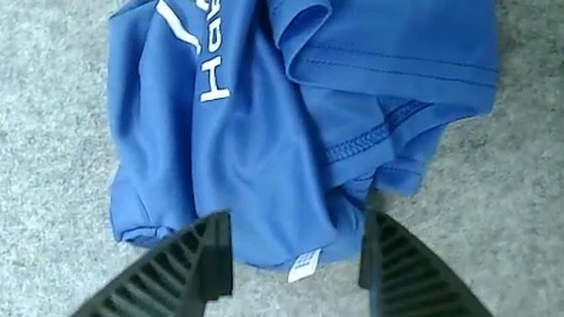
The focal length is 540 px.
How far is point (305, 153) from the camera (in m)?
0.231
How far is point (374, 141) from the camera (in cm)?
23.8
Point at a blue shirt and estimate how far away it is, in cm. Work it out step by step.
Position in the image: (299, 88)
Opposite edges: (107, 86), (495, 86)
Span in the image = 495 − 107 = 388 px
Real span ≈ 17.8 cm
Depth = focal length × real span ÷ span in the image = 540 × 17.8 ÷ 388 = 24.8 cm
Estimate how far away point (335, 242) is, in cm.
23.7
